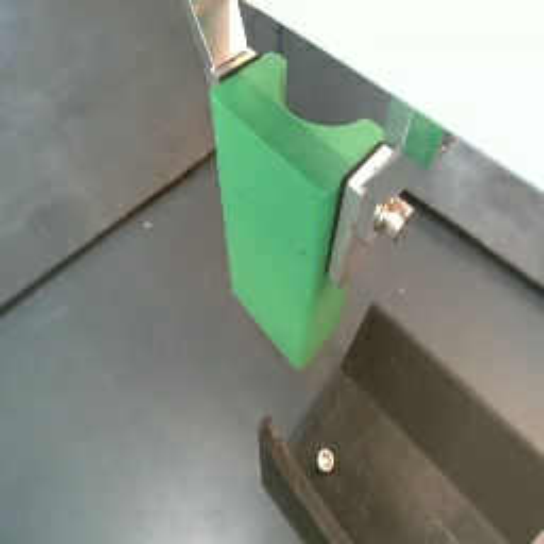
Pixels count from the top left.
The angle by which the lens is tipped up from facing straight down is 39°.
